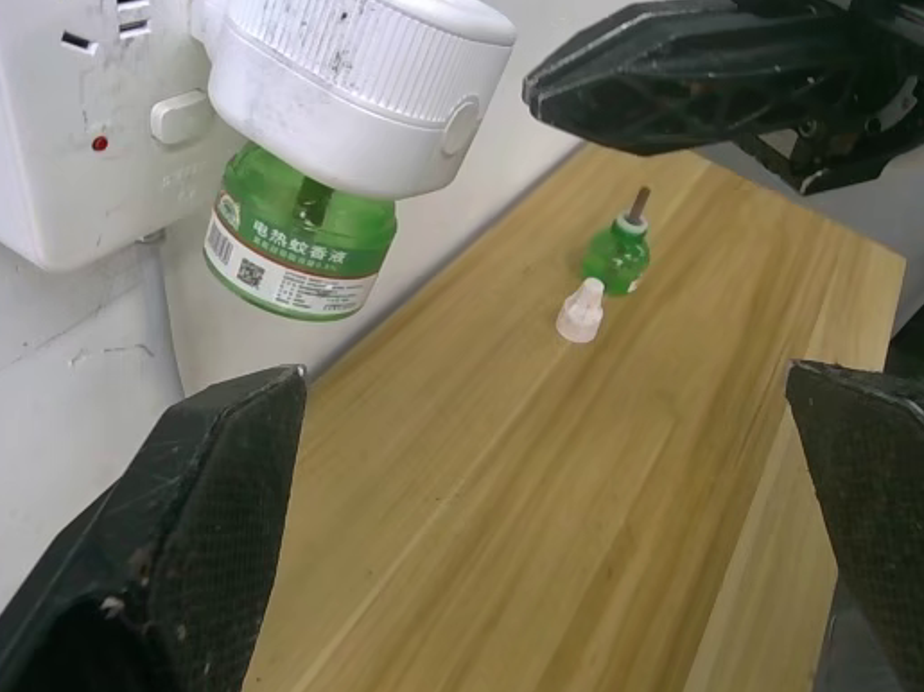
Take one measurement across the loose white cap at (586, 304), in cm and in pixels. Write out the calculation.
Real size: about 4.2 cm
Edges: (568, 341), (598, 281)
Apparent size = sqrt((598 - 568)^2 + (341 - 281)^2) = 67 px
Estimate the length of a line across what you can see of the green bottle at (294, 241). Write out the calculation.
Real size: about 4.5 cm
Edges: (214, 208), (378, 277)
Apparent size = sqrt((378 - 214)^2 + (277 - 208)^2) = 178 px
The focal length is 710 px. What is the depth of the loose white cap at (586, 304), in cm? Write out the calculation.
Distance = focal length * real size / apparent size = 710 * 4.2 / 67 = 44.5 cm
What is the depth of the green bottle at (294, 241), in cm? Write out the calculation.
Distance = focal length * real size / apparent size = 710 * 4.5 / 178 = 17.9 cm
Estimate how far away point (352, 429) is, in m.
0.37
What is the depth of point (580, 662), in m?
0.31
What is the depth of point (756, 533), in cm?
37.4
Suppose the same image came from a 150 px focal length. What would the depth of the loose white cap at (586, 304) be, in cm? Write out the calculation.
Distance = focal length * real size / apparent size = 150 * 4.2 / 67 = 9.4 cm
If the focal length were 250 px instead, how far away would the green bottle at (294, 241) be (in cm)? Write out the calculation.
Distance = focal length * real size / apparent size = 250 * 4.5 / 178 = 6.3 cm
